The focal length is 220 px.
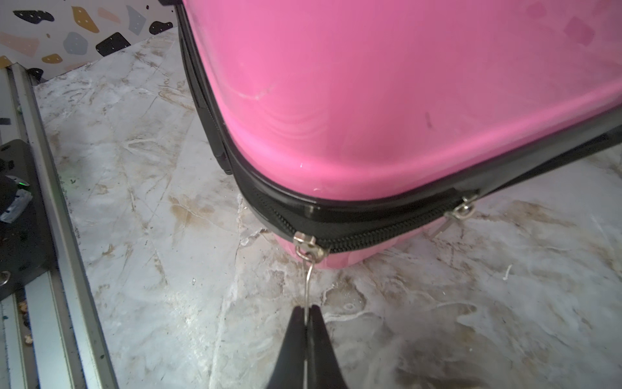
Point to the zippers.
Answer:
[370, 235]

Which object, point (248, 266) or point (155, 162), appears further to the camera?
point (155, 162)

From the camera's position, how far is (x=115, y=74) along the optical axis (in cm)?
36.4

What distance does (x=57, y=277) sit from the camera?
21.6cm

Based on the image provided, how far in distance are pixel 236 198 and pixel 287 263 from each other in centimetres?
9.1

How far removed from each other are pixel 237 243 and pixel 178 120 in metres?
0.201

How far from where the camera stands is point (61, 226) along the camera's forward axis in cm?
23.9

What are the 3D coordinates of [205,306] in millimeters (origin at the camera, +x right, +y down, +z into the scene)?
(-91, 95, 197)

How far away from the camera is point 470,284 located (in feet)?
0.647

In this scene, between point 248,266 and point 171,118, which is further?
point 171,118

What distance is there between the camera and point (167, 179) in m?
0.262

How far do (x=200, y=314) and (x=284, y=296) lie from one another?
0.076 m

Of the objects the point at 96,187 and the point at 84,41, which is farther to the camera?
the point at 84,41

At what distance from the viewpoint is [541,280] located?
0.196 m

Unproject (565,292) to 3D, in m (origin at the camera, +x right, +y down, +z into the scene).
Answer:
(0.228, 0.081, 0.191)

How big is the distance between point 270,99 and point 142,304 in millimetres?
231

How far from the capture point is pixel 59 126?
311mm

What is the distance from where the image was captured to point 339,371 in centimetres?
6.2
